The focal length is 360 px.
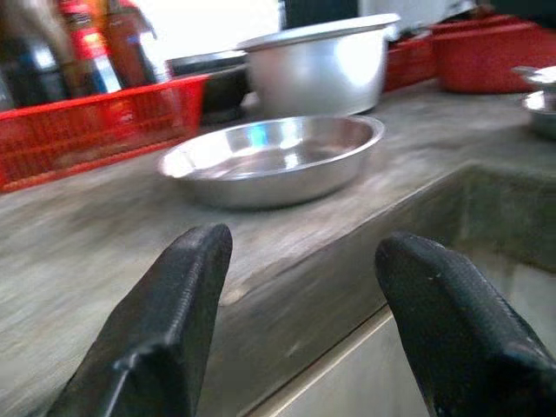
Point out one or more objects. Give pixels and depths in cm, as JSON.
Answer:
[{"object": "bowl", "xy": [274, 156], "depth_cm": 33.7}]

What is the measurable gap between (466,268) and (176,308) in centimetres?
5.7

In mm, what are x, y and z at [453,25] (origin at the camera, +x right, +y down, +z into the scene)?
(242, -255, 492)

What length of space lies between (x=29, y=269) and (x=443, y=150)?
1.153 feet

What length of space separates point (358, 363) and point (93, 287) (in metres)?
0.20

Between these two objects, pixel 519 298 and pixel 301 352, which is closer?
pixel 301 352

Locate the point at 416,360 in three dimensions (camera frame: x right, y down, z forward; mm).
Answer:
(30, 34, 79)

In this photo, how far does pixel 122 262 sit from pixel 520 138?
36.5cm

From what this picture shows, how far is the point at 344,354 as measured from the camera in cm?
25.9

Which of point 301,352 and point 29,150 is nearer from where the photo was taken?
point 301,352

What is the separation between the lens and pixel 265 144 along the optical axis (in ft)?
1.15

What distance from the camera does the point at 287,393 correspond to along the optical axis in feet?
0.75

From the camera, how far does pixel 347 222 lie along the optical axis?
0.23 m

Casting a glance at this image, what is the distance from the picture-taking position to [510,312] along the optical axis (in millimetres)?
62

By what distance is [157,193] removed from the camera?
32.8 centimetres

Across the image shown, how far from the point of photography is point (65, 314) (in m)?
0.17

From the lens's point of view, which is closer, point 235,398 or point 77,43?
point 235,398

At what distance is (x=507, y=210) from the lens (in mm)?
283
